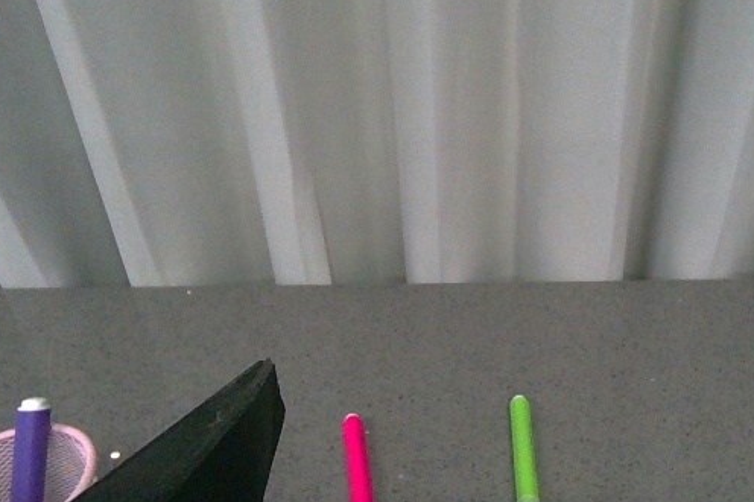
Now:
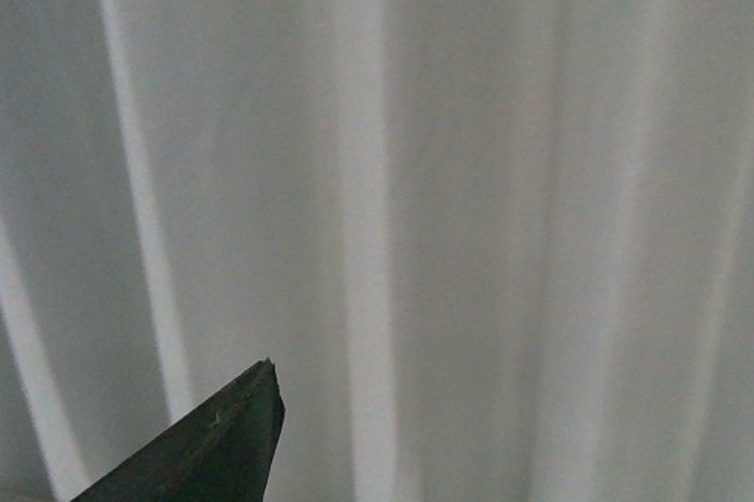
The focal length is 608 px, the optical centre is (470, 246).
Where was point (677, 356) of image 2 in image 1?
[485, 47]
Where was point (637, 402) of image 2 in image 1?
[461, 83]
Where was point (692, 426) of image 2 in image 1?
[506, 110]
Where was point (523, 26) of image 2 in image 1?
out of view
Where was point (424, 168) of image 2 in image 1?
out of view
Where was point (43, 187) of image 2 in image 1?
out of view
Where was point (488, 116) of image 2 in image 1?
out of view
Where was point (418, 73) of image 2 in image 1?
out of view
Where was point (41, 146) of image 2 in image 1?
out of view
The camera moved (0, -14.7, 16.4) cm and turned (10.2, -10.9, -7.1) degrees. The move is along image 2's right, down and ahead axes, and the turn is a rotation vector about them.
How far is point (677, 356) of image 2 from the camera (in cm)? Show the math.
In image 1: (485, 47)
Lens distortion: small
With the camera's turn undone = (485, 47) rotated by (-10.2, 10.9, 7.1) degrees = (617, 168)
Disparity in y = 168 − 356 = -188 px
Pixels from centre = 168 − 246 = -78 px
Depth = (focal length × move down − pixels from centre × move ahead) ÷ disparity = (608 × (-14.7) − (-78) × 16.4) ÷ (-188) = (-8937.6 − (-1279.2)) ÷ (-188) = -7658.4 ÷ (-188) = 40.7 cm
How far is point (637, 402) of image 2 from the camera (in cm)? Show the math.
In image 1: (461, 83)
Lens distortion: small
With the camera's turn undone = (461, 83) rotated by (-10.2, 10.9, 7.1) degrees = (590, 200)
Disparity in y = 200 − 402 = -202 px
Pixels from centre = 200 − 246 = -46 px
Depth = (focal length × move down − pixels from centre × move ahead) ÷ disparity = (608 × (-14.7) − (-46) × 16.4) ÷ (-202) = (-8937.6 − (-754.4)) ÷ (-202) = -8183.2 ÷ (-202) = 40.5 cm
